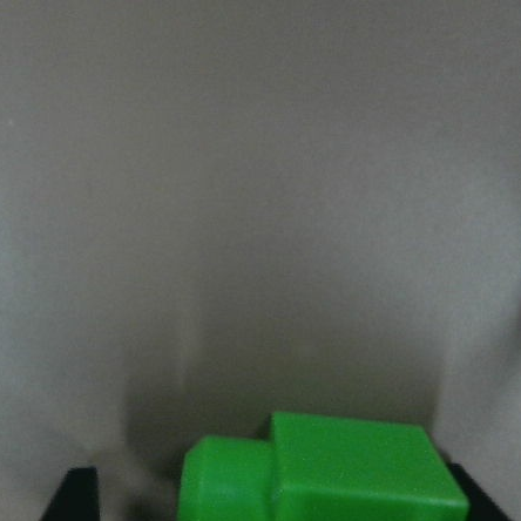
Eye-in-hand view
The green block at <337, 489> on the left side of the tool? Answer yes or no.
No
